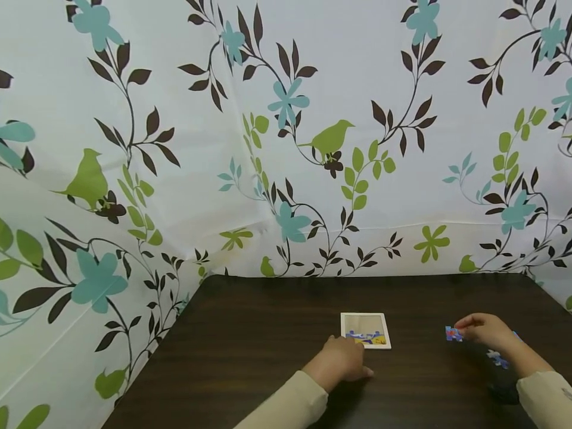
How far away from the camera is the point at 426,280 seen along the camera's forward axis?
2.656ft

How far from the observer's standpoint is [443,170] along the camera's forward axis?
56.9 centimetres

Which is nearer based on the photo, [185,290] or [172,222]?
[172,222]

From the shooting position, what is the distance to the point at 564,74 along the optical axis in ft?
1.495

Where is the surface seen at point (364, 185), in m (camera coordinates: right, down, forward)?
(0.176, -0.073, 0.594)

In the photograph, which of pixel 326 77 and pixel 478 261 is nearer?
pixel 326 77

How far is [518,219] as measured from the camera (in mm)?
615

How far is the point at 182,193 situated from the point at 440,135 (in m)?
0.555

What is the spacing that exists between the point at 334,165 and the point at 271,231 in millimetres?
283

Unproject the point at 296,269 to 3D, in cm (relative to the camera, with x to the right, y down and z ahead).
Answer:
(3.1, 17.1, 76.5)

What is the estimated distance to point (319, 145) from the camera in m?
0.557

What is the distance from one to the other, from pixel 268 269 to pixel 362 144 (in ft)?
1.541

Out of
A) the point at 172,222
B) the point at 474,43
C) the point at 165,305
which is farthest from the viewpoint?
the point at 165,305

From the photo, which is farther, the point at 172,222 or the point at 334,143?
the point at 172,222

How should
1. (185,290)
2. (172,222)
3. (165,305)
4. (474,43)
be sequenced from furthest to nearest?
(185,290) > (165,305) > (172,222) > (474,43)

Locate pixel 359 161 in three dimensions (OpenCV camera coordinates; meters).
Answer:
(0.157, -0.127, 0.567)

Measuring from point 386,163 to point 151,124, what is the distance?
1.506 feet

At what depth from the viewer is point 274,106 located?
522 mm

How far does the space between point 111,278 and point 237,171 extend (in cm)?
32.4

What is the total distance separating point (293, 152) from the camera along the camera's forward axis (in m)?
0.566

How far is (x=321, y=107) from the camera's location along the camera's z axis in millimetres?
518

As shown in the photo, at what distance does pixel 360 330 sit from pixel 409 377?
0.482 ft

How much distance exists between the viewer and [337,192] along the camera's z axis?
605 mm
